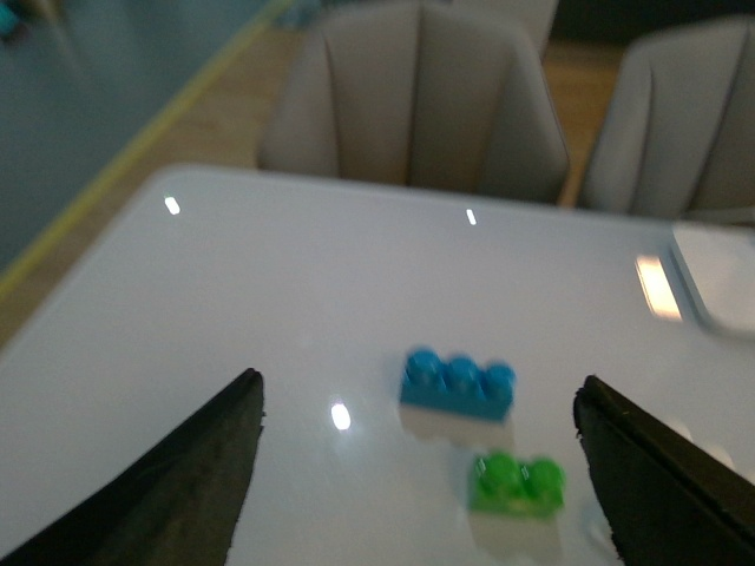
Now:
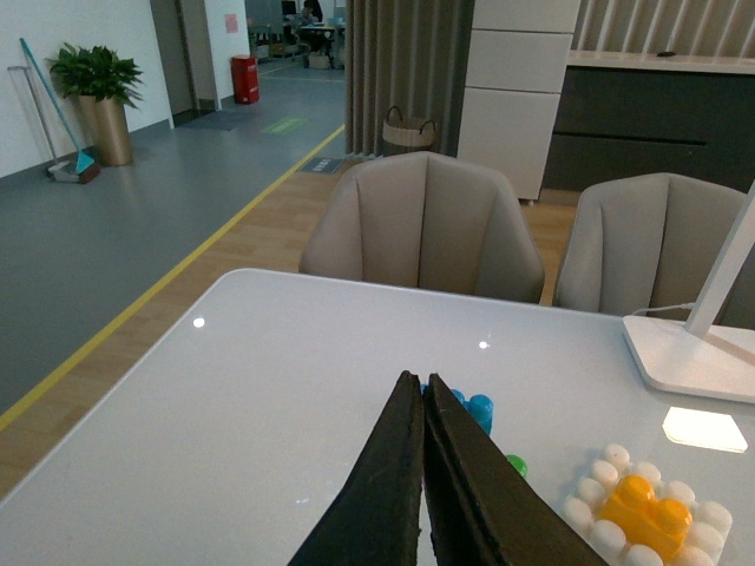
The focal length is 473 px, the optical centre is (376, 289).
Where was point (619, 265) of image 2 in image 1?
[666, 153]
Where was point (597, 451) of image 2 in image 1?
hidden
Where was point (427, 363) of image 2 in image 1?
[424, 304]
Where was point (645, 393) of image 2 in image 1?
[703, 337]
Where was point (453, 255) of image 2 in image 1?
[453, 142]
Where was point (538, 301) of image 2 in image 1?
[556, 200]
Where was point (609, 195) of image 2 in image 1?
[667, 53]
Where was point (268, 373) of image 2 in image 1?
[214, 323]
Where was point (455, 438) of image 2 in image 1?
on the gripper
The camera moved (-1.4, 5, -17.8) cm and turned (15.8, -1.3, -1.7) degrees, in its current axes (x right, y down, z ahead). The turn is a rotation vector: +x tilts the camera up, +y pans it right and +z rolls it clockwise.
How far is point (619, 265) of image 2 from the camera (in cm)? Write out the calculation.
In image 1: (666, 153)
Lens distortion: small
Without the rotation = (666, 153) rotated by (-15.8, 1.3, 1.7) degrees = (672, 295)
Shift in x = 672 - 619 = 53 px
Pixels from centre = 672 - 376 = 296 px
Depth = (focal length · move right - pixels from centre · move ahead) / shift = (473 · (-1.4) - 296 · (-17.8)) / 53 = (-662.2 - (-5268.8)) / 53 = 4606.6 / 53 = 86.9 cm
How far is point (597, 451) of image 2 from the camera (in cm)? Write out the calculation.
In image 1: hidden, so can't triangulate
Depth by eye ≈ 53.8 cm
